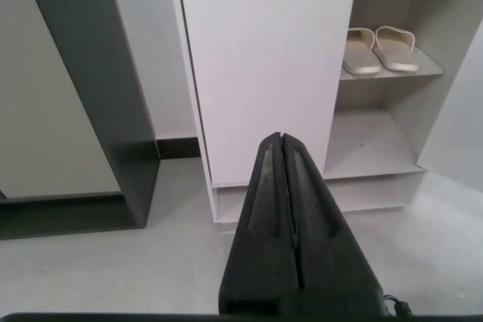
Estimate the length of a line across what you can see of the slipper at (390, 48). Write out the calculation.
True size ≈ 7.7 cm
Opposite edges: (374, 47), (412, 50)
Apparent size = √((412 - 374)² + (50 - 47)²) = 38 px
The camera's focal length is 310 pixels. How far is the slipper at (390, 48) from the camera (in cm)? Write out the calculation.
Distance from the camera = focal length × true size / apparent size = 310 × 7.7 / 38 = 62.8 cm
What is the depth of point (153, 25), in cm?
69.5
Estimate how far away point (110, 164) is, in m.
0.596
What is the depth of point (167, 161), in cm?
92.6
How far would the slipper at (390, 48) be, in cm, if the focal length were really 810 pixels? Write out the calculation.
Distance from the camera = focal length × true size / apparent size = 810 × 7.7 / 38 = 164.1 cm
